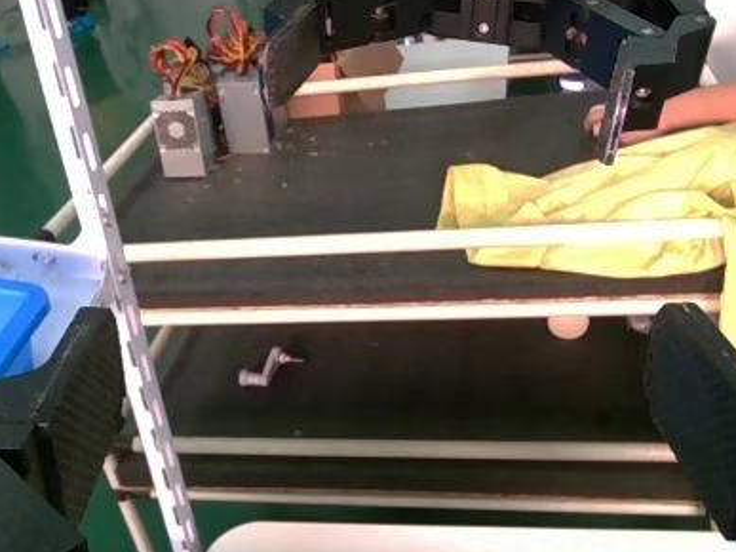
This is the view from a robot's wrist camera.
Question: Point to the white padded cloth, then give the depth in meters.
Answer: I can't find the white padded cloth in this picture.

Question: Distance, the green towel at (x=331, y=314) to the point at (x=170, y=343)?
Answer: I don't see a green towel.

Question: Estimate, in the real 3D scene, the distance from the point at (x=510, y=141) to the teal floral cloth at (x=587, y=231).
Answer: There isn't a teal floral cloth in this view.

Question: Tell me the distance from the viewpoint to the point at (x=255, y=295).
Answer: I'd estimate 1.19 meters.

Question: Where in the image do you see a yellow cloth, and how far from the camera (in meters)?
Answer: (x=706, y=204), 1.14 meters

